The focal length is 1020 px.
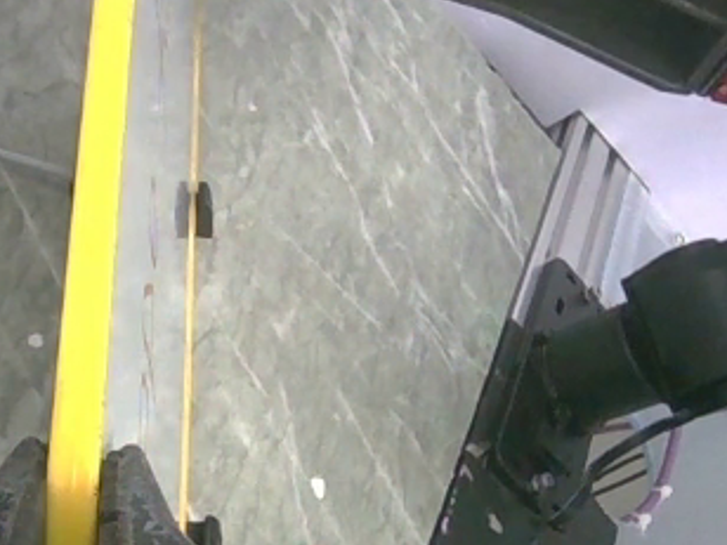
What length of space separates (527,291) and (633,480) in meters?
0.135

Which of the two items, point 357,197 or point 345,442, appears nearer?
point 345,442

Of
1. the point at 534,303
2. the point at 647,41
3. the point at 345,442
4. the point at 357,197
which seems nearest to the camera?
the point at 647,41

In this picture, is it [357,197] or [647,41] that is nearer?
[647,41]

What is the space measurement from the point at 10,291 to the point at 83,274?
286 millimetres

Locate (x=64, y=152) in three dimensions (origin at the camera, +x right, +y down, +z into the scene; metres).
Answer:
(-0.137, -0.056, 0.456)

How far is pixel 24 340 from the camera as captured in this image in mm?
396

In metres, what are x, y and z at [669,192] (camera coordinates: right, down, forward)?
(0.239, -0.063, 0.911)

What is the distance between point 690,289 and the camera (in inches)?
23.05

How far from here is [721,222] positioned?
2.998 feet

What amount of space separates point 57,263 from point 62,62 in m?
0.111

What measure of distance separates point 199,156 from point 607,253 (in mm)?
390

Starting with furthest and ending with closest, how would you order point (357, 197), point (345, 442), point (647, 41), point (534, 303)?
1. point (534, 303)
2. point (357, 197)
3. point (345, 442)
4. point (647, 41)

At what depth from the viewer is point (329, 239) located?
1.896ft

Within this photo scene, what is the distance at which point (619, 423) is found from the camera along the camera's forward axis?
693 mm

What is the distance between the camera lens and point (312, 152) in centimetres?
60.1

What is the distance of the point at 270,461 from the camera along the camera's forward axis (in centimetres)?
47.5

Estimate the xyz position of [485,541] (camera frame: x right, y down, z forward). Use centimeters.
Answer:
(6.2, 14.4, 56.3)

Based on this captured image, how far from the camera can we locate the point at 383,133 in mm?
665

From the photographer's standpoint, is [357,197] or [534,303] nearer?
[357,197]

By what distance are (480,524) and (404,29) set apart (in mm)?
352

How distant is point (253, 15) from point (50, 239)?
24.3cm

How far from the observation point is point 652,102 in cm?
86.6
